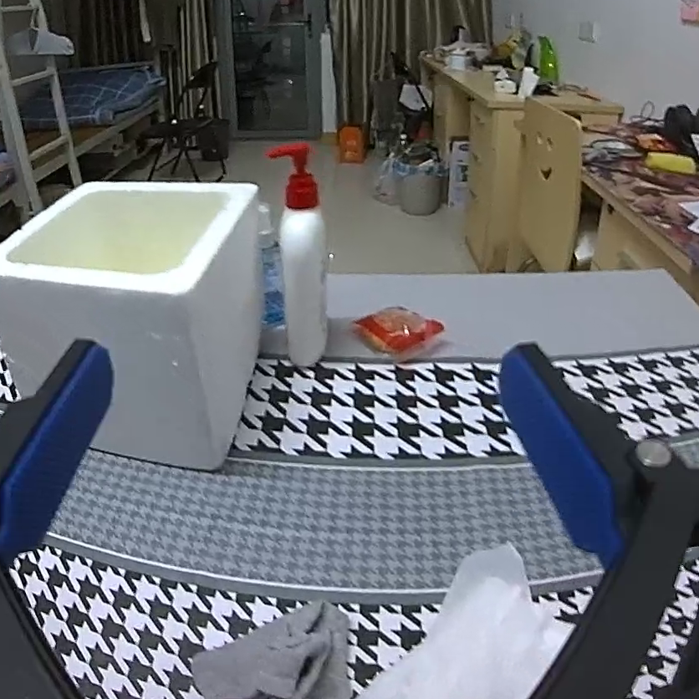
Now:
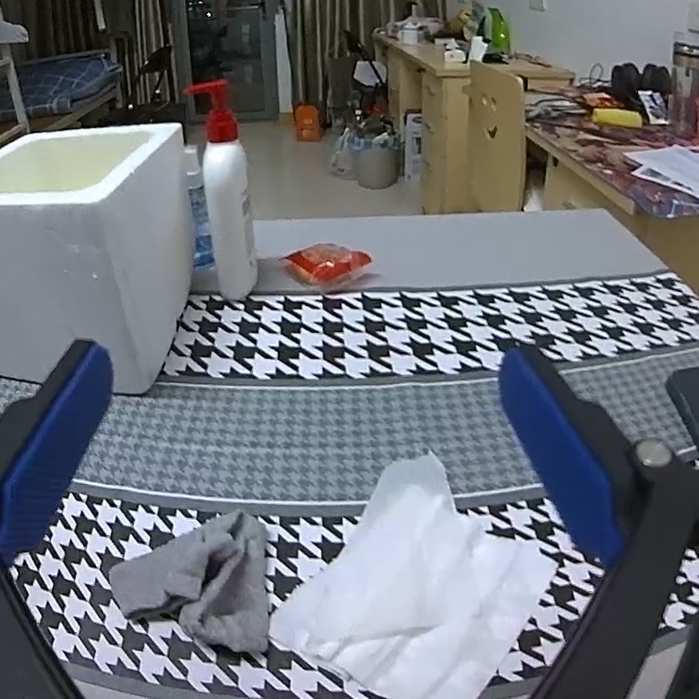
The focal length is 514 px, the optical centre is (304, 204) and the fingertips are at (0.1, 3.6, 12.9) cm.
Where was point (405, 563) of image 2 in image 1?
[484, 652]
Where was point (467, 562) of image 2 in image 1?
[538, 648]
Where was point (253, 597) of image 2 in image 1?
[337, 685]
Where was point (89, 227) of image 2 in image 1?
[174, 317]
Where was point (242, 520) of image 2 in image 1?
[324, 610]
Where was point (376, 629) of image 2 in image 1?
out of view
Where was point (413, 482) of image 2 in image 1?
[493, 573]
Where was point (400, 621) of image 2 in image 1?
out of view
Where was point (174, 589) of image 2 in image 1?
[269, 689]
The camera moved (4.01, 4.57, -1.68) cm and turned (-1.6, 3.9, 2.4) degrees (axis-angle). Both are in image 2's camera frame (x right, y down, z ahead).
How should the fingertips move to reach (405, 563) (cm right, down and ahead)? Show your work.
In image 1: (484, 652)
Lens distortion: too large to triangulate
Depth by eye ≈ 20.5 cm
Right of the camera ≈ 5.0 cm
Down from the camera ≈ 17.8 cm
Offset = (right, down, depth) - fingertips = (5.0, 17.8, 20.5) - (0.1, 3.6, 12.9) = (4.9, 14.2, 7.6) cm
Is that point where the fingertips would close? no
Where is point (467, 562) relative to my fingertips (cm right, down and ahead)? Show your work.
In image 1: (538, 648)
Lens distortion: too large to triangulate
Depth by eye ≈ 21.0 cm
Right of the camera ≈ 8.5 cm
Down from the camera ≈ 18.7 cm
Offset = (right, down, depth) - fingertips = (8.5, 18.7, 21.0) - (0.1, 3.6, 12.9) = (8.4, 15.1, 8.1) cm
Is that point where the fingertips would close? no
